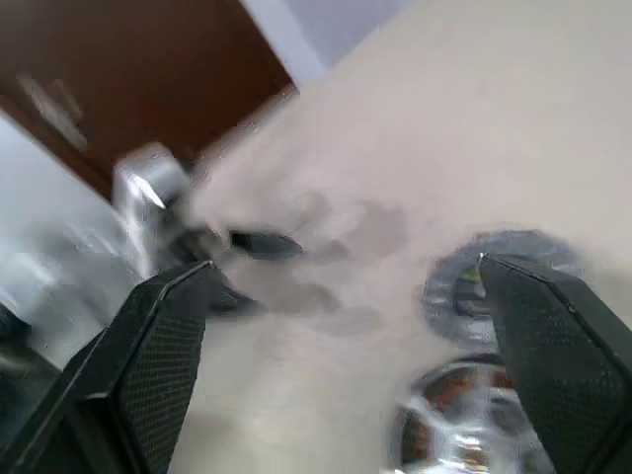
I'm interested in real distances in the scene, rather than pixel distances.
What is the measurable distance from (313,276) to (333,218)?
74 mm

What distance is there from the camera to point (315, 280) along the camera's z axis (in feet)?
1.17

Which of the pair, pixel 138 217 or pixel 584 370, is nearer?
pixel 584 370

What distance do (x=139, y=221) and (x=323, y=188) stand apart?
0.22 metres

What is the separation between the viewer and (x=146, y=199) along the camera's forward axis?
29.4 cm

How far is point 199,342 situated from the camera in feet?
0.30

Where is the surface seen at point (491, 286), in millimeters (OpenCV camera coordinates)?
(45, 12, 96)

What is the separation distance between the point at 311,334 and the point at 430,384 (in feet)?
0.42

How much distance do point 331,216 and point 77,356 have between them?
0.35m

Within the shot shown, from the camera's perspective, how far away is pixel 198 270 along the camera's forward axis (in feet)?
0.30

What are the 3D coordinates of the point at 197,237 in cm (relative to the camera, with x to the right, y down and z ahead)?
(-9.1, 0.0, 31.0)

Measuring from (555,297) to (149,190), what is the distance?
278 mm

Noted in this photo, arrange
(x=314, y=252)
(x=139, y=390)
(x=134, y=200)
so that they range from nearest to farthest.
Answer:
(x=139, y=390) < (x=134, y=200) < (x=314, y=252)

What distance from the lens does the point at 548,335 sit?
2.88 inches

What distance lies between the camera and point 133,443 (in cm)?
6.2

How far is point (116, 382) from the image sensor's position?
5.8 cm

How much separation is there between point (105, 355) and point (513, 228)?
0.27 m

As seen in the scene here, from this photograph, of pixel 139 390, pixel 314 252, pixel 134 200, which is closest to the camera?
pixel 139 390

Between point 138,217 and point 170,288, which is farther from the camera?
point 138,217

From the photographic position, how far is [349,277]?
0.34 meters

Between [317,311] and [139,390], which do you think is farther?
[317,311]

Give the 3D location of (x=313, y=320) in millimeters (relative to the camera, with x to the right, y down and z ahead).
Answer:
(2, 69, 326)

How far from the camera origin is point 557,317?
71mm
